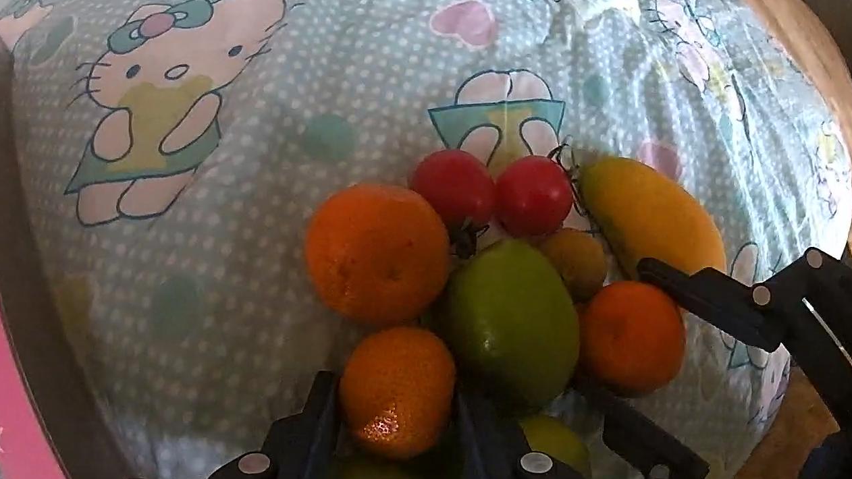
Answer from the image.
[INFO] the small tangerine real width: 3.0 cm
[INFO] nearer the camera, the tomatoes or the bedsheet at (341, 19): The tomatoes
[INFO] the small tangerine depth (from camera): 10.4 cm
